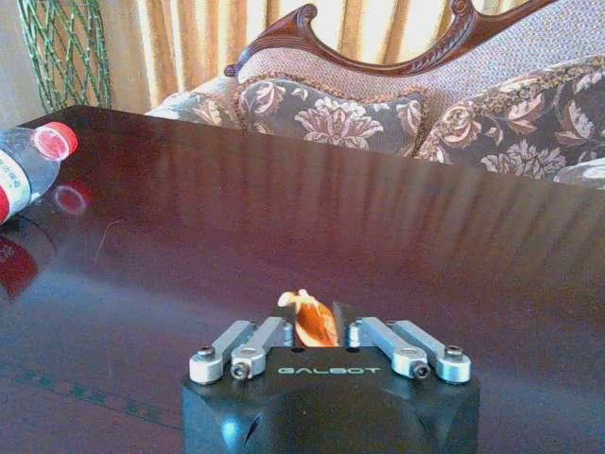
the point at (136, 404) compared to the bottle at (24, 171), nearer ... the point at (136, 404)
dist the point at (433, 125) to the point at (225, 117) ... 0.8 metres
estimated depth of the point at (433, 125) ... 1.4 metres
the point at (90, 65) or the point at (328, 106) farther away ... the point at (90, 65)
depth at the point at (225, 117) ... 1.3 metres
